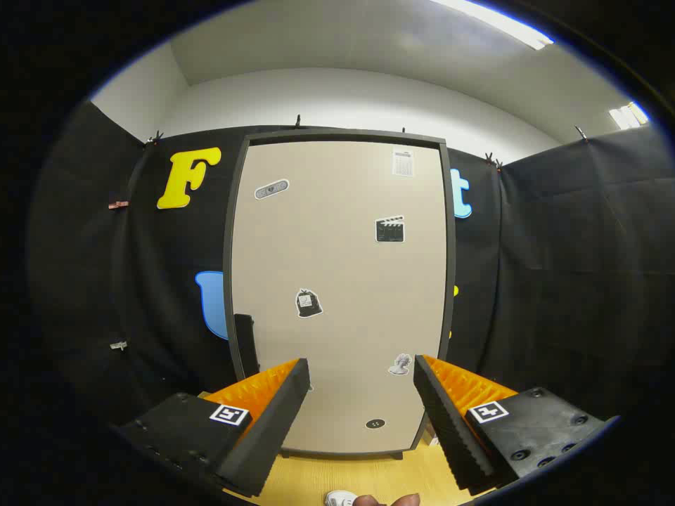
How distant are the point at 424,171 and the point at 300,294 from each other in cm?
29.4

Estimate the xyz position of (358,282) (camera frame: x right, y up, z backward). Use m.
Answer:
(0.031, -0.050, -0.333)

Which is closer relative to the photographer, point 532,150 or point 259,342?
point 259,342

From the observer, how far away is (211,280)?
72.3 centimetres

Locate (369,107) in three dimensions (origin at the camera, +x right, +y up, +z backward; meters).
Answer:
(0.133, 0.834, -0.925)

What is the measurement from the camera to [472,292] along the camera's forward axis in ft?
3.061

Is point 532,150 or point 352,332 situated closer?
point 352,332

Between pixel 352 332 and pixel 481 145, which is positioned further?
pixel 481 145

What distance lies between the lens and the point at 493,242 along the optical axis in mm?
952

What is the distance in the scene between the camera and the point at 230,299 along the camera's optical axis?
0.349 meters

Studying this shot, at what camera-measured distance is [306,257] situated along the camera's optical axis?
341 mm

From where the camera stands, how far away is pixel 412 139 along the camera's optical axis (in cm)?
33.2

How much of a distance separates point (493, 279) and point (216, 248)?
123.4cm

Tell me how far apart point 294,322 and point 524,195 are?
1.119m

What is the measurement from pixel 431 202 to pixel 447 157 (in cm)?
10.5

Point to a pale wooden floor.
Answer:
(356,478)

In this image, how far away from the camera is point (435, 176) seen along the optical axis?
32.9 centimetres

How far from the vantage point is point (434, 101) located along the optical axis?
0.987 m
